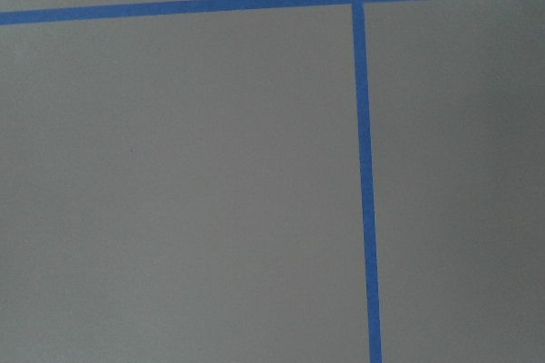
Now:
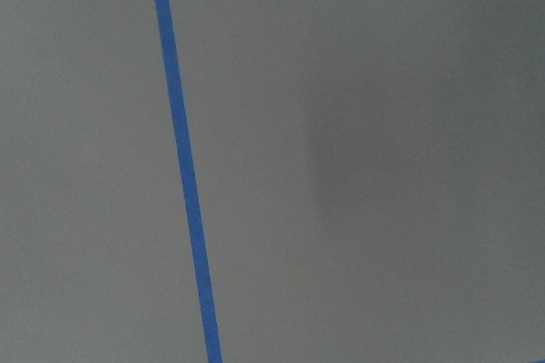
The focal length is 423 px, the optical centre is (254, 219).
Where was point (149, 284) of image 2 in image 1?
[325, 332]
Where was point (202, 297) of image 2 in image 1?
[369, 348]
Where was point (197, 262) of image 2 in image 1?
[367, 318]
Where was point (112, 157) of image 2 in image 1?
[304, 221]
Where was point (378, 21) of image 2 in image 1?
out of view
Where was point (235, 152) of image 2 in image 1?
[411, 225]
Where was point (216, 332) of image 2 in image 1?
out of view
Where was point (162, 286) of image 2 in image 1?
[336, 336]
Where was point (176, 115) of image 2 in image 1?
[362, 188]
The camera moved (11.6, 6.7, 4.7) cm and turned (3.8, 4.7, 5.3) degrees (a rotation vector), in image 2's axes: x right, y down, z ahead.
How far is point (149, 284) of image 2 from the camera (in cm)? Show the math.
Same point in image 1: (325, 332)
Lens distortion: small
Without the rotation = (325, 332) rotated by (-3.8, -4.7, -5.3) degrees = (302, 356)
Parallax in x = 302 − 149 = 153 px
Pixels from centre = 302 − 254 = 48 px
Depth = (focal length × move right − pixels from centre × move ahead) / parallax = (423 × 11.6 − 48 × 4.7) / 153 = (4906.8 − 225.6) / 153 = 4681.2 / 153 = 30.6 cm
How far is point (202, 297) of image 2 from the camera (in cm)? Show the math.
Same point in image 1: (369, 348)
Lens distortion: small
Without the rotation = (369, 348) rotated by (-3.8, -4.7, -5.3) degrees = (347, 367)
Parallax in x = 347 − 202 = 145 px
Pixels from centre = 347 − 254 = 93 px
Depth = (focal length × move right − pixels from centre × move ahead) / parallax = (423 × 11.6 − 93 × 4.7) / 145 = (4906.8 − 437.1) / 145 = 4469.7 / 145 = 30.8 cm
